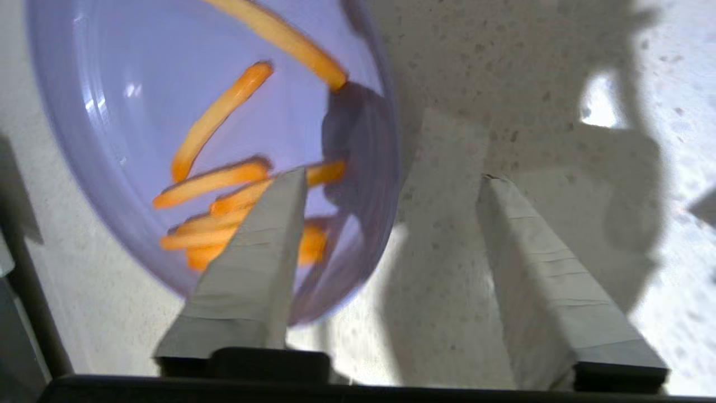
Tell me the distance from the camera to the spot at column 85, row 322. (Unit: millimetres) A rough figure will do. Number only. 348
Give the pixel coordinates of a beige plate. Not in this picture.
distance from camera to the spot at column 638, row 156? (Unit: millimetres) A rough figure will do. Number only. 127
